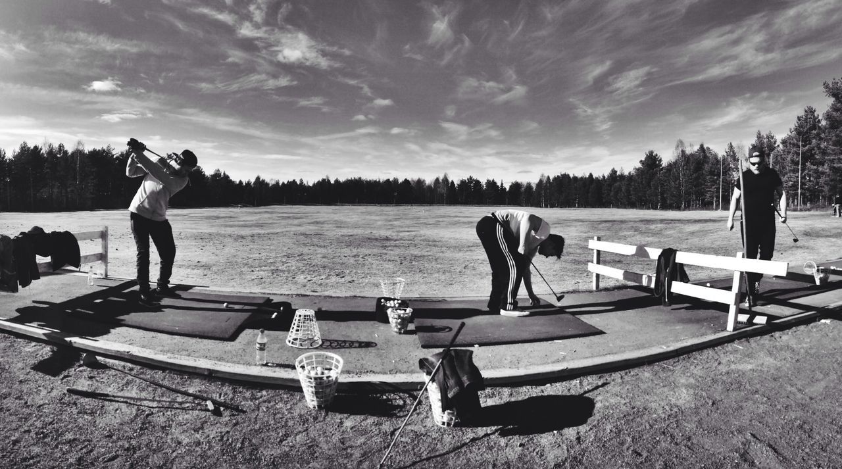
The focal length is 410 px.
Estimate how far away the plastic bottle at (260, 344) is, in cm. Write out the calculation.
Opposite edges: (261, 328), (259, 365)
Real size ≈ 36.7 cm
Size in pixels = √((261 − 259)² + (365 − 328)²) = 37 px
Distance = focal length × real size ÷ size in pixels = 410 × 36.7 ÷ 37 = 406.7 cm
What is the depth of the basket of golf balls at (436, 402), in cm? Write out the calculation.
Opposite edges: (432, 381), (448, 427)
Real size ≈ 38.8 cm
Size in pixels = √((448 − 432)² + (427 − 381)²) = 49 px
Distance = focal length × real size ÷ size in pixels = 410 × 38.8 ÷ 49 = 324.7 cm
